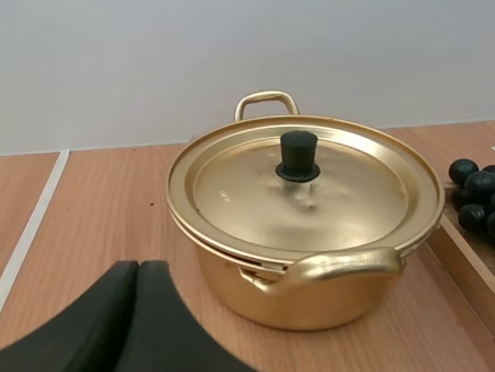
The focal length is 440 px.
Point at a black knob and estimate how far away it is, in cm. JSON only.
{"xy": [296, 155], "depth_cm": 26.5}
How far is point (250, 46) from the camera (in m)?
0.44
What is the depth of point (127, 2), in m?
0.42
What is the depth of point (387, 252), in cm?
18.9
